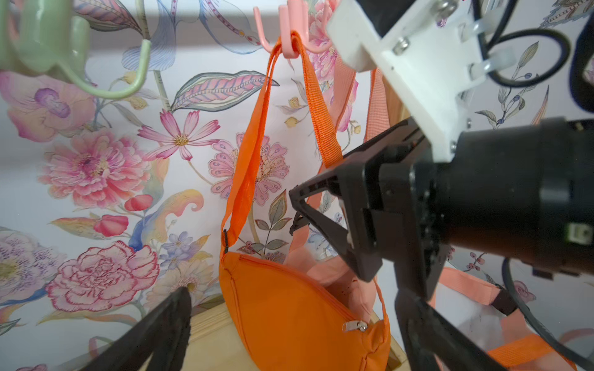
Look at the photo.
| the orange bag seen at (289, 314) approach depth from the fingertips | 14 centimeters |
